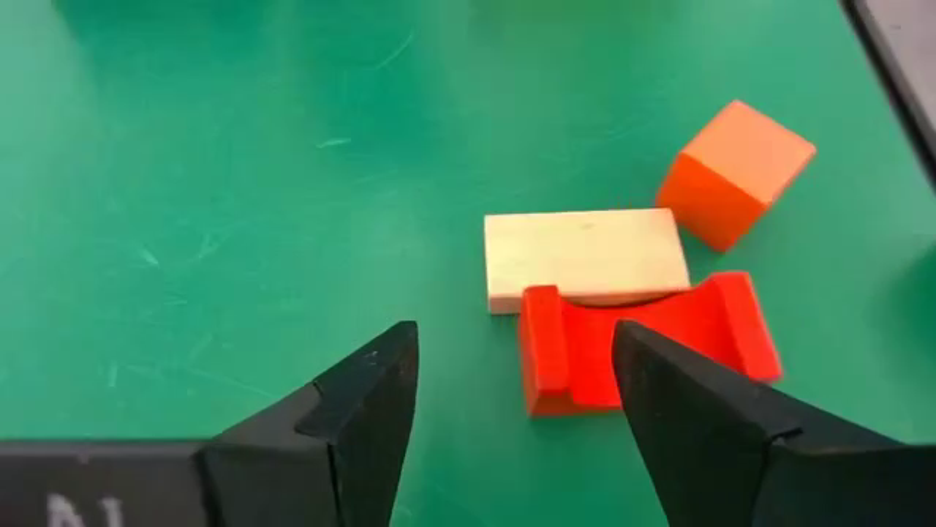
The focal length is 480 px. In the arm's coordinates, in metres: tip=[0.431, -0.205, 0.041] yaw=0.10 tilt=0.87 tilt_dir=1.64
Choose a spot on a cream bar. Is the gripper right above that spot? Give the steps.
Cream bar: pixel (585, 258)
Spot straight below the gripper: (502, 392)
Offset right in the picture ≈ 0.025 m
Offset up in the picture ≈ 0.035 m
Picture right, in the arm's axes = (cos(yaw), sin(yaw)) = (cos(0.10), sin(0.10)) = (0.995, 0.100)
Picture up, in the arm's axes = (-sin(yaw), cos(yaw)) = (-0.100, 0.995)
Move = offset right × picture right + offset up × picture up = 0.025 × (0.995, 0.100) + 0.035 × (-0.100, 0.995) = (0.021, 0.037) m
Goal = tip + move = (0.431, -0.205) + (0.021, 0.037) = (0.452, -0.168) m
Distance to move = √(0.021² + 0.037²) = 0.043 m
Lined up (within 0.02 m)? 0.043 ≥ 0.02, so no
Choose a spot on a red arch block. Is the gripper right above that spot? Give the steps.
Red arch block: pixel (591, 360)
Spot straight below the gripper: (502, 392)
Offset right in the picture ≈ 0.024 m
Offset up in the picture ≈ 0.005 m
Picture right, in the arm's axes = (cos(yaw), sin(yaw)) = (cos(0.10), sin(0.10)) = (0.995, 0.100)
Picture up, in the arm's axes = (-sin(yaw), cos(yaw)) = (-0.100, 0.995)
Move = offset right × picture right + offset up × picture up = 0.024 × (0.995, 0.100) + 0.005 × (-0.100, 0.995) = (0.023, 0.007) m
Goal = tip + move = (0.431, -0.205) + (0.023, 0.007) = (0.454, -0.198) m
Distance to move = √(0.023² + 0.007²) = 0.024 m
Lined up (within 0.02 m)? 0.024 ≥ 0.02, so no
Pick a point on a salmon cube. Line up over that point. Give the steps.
Salmon cube: pixel (731, 174)
Spot straight below the gripper: (502, 392)
Offset right in the picture ≈ 0.066 m
Offset up in the picture ≈ 0.054 m
Picture right, in the arm's axes = (cos(yaw), sin(yaw)) = (cos(0.10), sin(0.10)) = (0.995, 0.100)
Picture up, in the arm's axes = (-sin(yaw), cos(yaw)) = (-0.100, 0.995)
Move = offset right × picture right + offset up × picture up = 0.066 × (0.995, 0.100) + 0.054 × (-0.100, 0.995) = (0.060, 0.060) m
Goal = tip + move = (0.431, -0.205) + (0.060, 0.060) = (0.491, -0.145) m
Distance to move = √(0.060² + 0.060²) = 0.085 m
Already lined up (within 0.02 m)? 0.085 ≥ 0.02, so no
